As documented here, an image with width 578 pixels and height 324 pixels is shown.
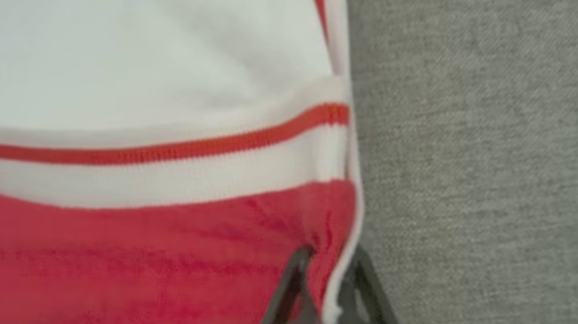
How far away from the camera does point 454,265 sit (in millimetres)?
103

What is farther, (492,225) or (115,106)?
(115,106)

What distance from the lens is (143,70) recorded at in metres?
0.126

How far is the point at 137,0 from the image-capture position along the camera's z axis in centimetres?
13.0

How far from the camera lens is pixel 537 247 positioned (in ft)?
0.332

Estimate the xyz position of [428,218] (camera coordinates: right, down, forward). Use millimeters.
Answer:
(31, 12, 107)

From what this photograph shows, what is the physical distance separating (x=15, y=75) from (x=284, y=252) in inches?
3.29

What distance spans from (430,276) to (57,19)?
112 mm

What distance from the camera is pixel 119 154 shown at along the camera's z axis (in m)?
0.121

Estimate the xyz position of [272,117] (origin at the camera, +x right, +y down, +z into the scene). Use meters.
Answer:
(-0.004, -0.010, 0.116)

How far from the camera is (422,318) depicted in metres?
0.101

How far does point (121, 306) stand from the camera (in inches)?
4.33

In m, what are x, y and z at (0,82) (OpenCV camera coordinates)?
(-0.073, -0.020, 0.131)

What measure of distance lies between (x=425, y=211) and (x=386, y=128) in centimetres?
2.1

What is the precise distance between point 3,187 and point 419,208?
100mm

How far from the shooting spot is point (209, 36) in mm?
124

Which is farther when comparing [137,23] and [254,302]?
[137,23]

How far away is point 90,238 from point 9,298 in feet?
0.079

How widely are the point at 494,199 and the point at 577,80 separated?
34mm

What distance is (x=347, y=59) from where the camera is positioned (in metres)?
0.118
